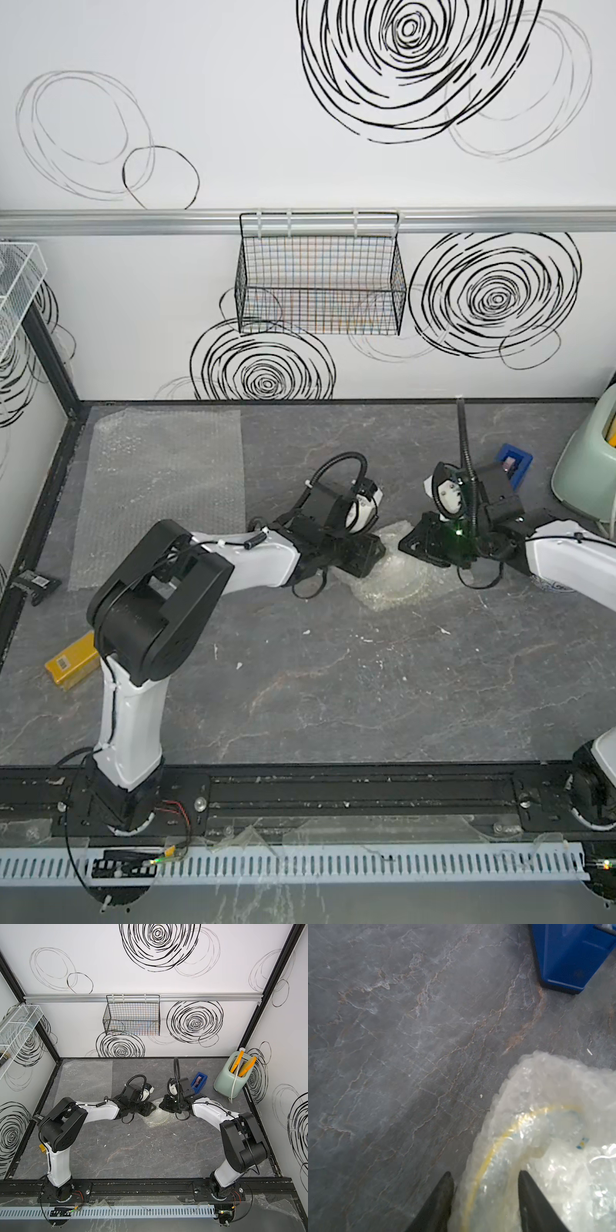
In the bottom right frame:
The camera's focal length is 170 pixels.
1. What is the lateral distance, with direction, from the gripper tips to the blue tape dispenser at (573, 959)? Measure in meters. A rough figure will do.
About 0.09 m to the right.
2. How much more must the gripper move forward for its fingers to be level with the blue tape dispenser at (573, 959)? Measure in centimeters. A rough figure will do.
14 cm or so.
